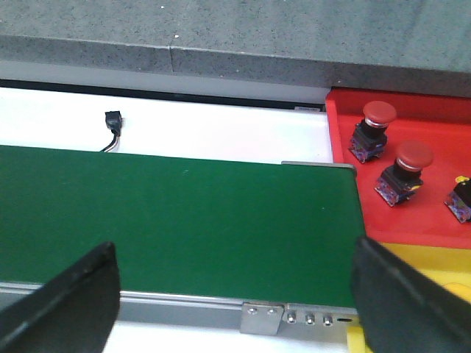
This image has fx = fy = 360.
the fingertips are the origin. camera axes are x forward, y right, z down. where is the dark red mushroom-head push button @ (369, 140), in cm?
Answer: (33.2, 16.5, -6.6)
